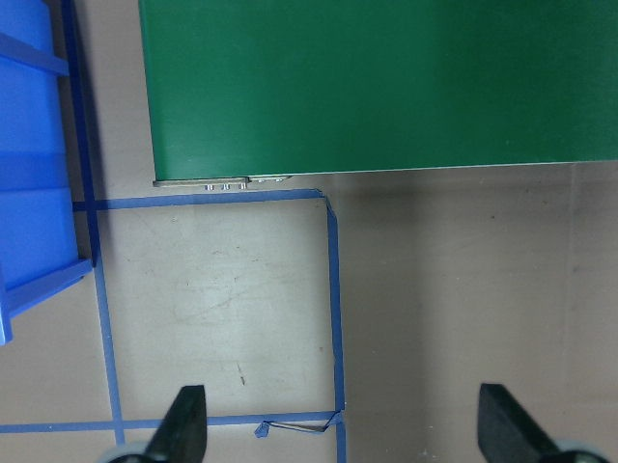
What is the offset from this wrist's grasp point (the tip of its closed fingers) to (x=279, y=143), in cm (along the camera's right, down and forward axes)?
(-3.9, -13.2, 20.8)

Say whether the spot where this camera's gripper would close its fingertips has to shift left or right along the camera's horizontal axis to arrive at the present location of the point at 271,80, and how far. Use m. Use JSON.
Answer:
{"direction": "left", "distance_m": 0.044}

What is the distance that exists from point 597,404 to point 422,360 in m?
0.197

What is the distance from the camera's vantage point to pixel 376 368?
47.3 cm

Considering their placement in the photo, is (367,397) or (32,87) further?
(367,397)

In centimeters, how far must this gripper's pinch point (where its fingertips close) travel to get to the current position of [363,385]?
33.5

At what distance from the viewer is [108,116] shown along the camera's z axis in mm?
432

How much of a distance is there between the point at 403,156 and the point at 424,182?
0.082 metres

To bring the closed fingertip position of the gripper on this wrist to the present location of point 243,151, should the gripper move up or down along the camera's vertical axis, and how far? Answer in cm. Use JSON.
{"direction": "up", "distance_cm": 12.5}

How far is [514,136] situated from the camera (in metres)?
0.367

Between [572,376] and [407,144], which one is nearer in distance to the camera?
[407,144]

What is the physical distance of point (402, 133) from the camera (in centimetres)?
36.7

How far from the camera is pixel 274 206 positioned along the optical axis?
446mm

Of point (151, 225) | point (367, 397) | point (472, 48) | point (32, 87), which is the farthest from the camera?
point (367, 397)

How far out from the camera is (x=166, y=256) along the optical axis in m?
0.454

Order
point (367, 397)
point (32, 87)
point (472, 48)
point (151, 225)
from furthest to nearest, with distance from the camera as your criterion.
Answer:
1. point (367, 397)
2. point (151, 225)
3. point (32, 87)
4. point (472, 48)

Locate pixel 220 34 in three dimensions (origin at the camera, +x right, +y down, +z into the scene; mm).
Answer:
(-72, -159, 356)

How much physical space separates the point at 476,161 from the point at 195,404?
0.312m

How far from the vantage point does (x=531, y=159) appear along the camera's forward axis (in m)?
0.369

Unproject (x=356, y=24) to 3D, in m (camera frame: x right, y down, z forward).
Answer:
(0.036, -0.166, 0.355)

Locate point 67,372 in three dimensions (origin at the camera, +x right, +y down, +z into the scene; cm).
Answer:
(-25.9, 14.8, 47.3)

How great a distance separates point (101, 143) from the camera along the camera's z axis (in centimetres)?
43.6

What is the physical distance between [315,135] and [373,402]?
0.955ft

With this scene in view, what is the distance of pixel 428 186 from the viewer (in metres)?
0.443

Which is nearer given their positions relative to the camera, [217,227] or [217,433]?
[217,227]

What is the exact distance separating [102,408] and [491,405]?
1.519ft

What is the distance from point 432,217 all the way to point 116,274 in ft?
1.066
